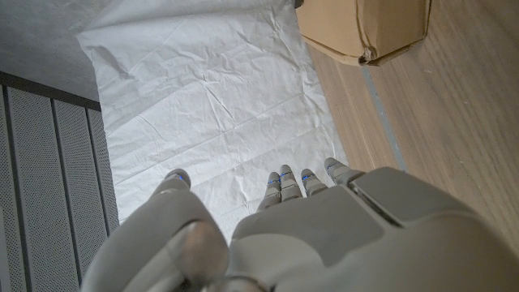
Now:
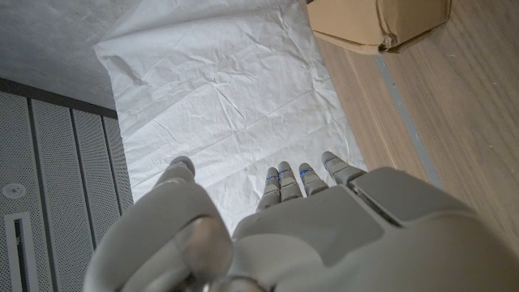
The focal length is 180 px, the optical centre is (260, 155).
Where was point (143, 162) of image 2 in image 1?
[127, 159]
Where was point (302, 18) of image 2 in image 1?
[293, 20]
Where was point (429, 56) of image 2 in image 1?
[408, 70]
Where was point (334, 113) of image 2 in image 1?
[322, 117]
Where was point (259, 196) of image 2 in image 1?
[246, 197]
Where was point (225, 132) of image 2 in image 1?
[213, 131]
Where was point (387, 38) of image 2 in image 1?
[367, 51]
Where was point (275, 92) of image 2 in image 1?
[265, 93]
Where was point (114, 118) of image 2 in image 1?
[99, 111]
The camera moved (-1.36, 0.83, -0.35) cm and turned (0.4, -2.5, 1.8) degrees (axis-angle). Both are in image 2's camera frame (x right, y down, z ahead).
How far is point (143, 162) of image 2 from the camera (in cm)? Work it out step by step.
Match in image 1: (127, 159)
Lens distortion: small
With the camera's turn undone = (127, 159) rotated by (-0.4, 2.5, -1.8) degrees = (139, 164)
Shift in x = 139 − 143 = -4 px, too small to triangulate
Depth ≈ 71.8 cm
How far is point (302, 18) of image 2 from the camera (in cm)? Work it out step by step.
Match in image 1: (293, 20)
Lens distortion: small, but non-square pixels can throw off triangulation
Depth ≈ 58.1 cm
